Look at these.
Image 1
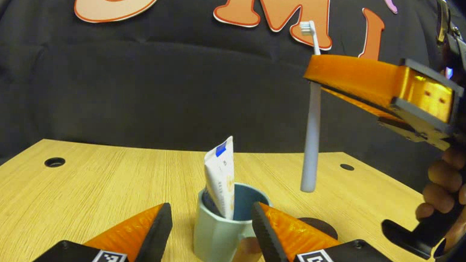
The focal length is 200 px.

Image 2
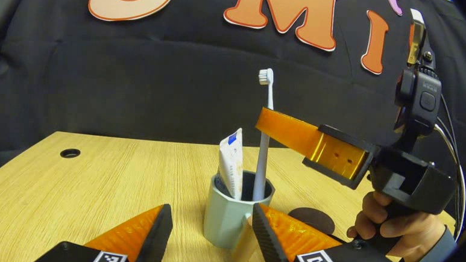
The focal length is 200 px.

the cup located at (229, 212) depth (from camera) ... 190 millimetres
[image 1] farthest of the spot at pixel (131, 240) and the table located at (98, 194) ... the table located at (98, 194)
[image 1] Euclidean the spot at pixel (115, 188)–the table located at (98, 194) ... 39 millimetres
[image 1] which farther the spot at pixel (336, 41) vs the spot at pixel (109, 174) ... the spot at pixel (336, 41)
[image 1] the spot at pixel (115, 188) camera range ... 301 millimetres
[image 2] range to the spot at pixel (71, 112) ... 431 millimetres
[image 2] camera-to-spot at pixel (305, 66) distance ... 543 millimetres
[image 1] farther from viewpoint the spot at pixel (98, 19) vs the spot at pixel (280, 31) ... the spot at pixel (280, 31)
